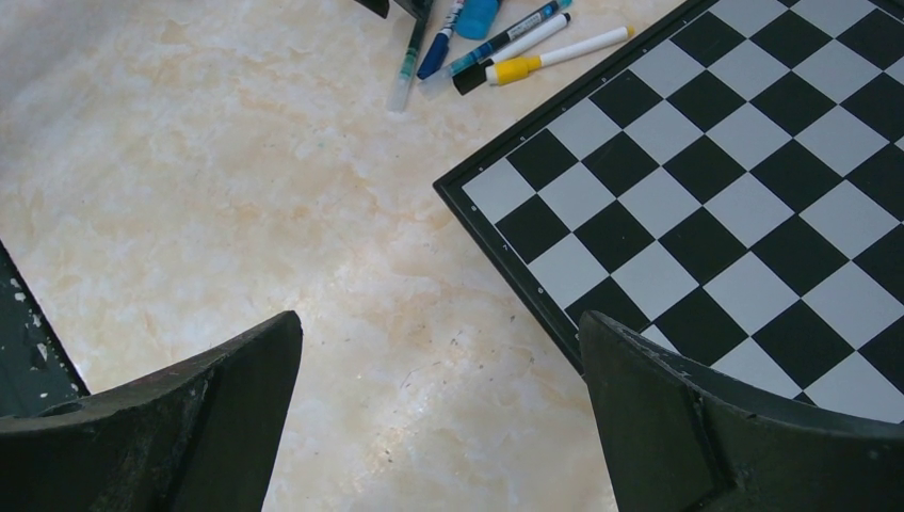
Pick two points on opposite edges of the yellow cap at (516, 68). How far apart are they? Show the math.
Physical span ≈ 4.2 cm
Opposite edges: (487, 77), (540, 62)
Span in pixels = √((540 - 487)² + (77 - 62)²) = 55 px
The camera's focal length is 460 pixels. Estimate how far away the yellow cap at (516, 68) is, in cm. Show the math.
Depth = focal length · physical span / span in pixels = 460 · 4.2 / 55 = 35.1 cm
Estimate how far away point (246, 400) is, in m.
0.107
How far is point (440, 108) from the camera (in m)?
0.363
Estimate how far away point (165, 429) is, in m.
0.077
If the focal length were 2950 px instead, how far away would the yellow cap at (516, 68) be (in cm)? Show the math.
Depth = focal length · physical span / span in pixels = 2950 · 4.2 / 55 = 225.3 cm
